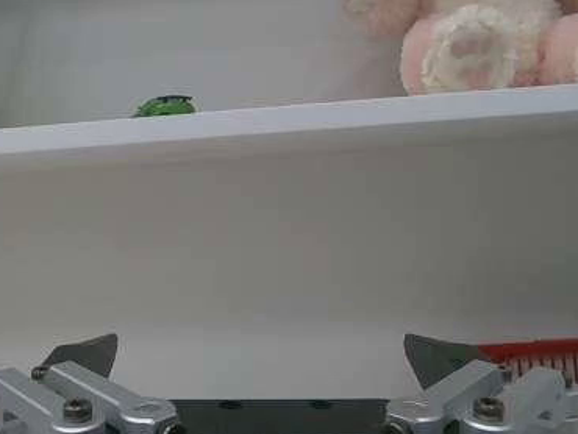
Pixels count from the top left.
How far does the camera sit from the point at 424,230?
I'd say 658 millimetres.
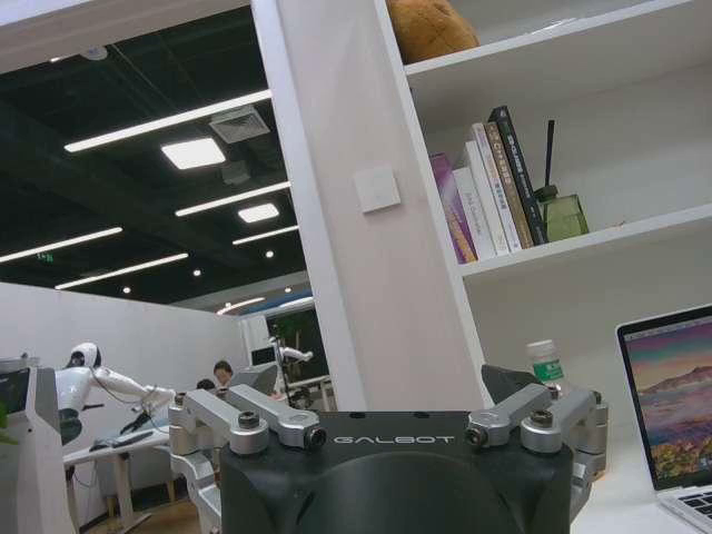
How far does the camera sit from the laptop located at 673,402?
I'd say 511 millimetres.
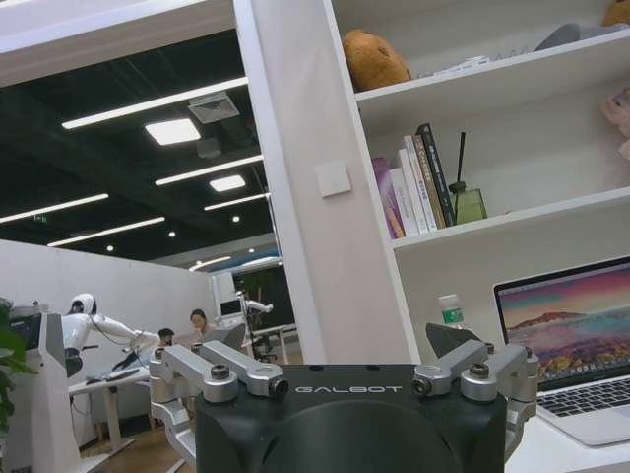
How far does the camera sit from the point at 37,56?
I'd say 1281 millimetres.
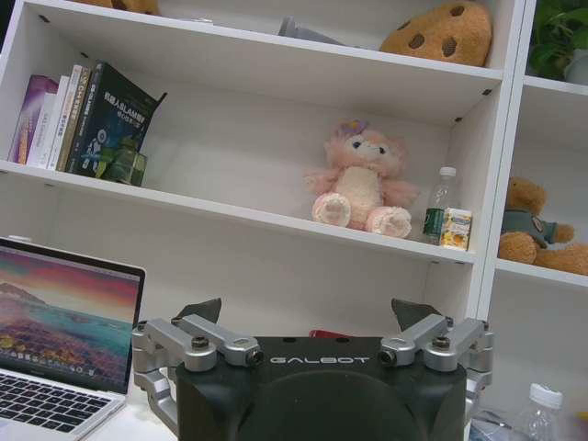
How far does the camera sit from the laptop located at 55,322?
I'd say 553 millimetres.
